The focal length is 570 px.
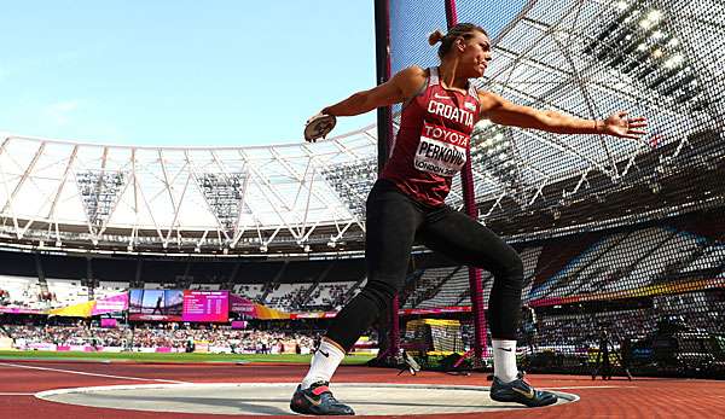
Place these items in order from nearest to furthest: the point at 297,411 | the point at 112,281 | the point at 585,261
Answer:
the point at 297,411, the point at 585,261, the point at 112,281

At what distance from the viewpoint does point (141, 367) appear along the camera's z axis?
11.2m

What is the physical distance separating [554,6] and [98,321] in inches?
1689

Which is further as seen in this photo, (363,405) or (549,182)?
(549,182)

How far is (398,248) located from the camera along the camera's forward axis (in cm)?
270

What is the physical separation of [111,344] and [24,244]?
41.6ft

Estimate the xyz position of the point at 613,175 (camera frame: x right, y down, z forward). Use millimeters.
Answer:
(3802, -513, 8688)

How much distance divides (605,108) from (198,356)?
73.6 feet

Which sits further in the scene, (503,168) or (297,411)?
(503,168)

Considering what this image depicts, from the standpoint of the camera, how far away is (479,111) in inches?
118

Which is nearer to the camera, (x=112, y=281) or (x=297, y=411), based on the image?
(x=297, y=411)

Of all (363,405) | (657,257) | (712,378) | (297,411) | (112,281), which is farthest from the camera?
(112,281)

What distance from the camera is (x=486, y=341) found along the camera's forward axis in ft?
25.3

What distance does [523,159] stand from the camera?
8969 millimetres

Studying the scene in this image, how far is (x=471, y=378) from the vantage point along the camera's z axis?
6.65 metres

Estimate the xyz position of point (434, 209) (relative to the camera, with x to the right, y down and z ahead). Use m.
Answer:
(0.37, 0.00, 2.91)

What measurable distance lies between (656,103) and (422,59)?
11.4ft

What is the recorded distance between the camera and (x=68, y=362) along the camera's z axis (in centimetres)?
1396

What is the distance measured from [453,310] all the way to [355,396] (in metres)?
27.7

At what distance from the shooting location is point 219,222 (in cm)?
4281

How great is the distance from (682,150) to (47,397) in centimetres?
704

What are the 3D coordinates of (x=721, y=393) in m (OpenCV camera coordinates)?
(2.34, 1.20, 3.73)

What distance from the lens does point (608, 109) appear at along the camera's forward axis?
346 inches
